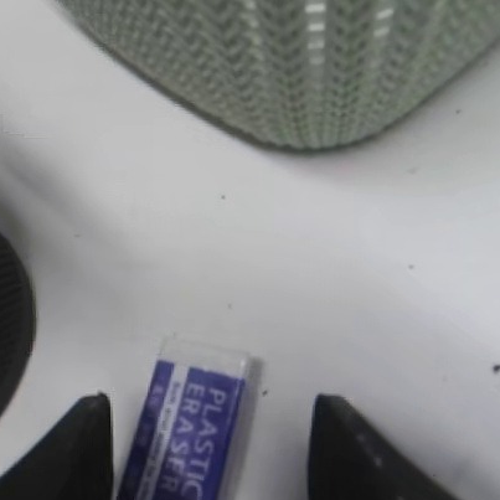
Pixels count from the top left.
Query: Which way and how far, on each of its three axes, should the hand travel to reach the basket near (x=294, y=62)?
Result: 0.014 m to the right; 0.072 m up; 0.011 m forward
Query: In this image, how far are the gripper's fingertips from the eraser near (x=181, y=469)?
Result: 0.006 m
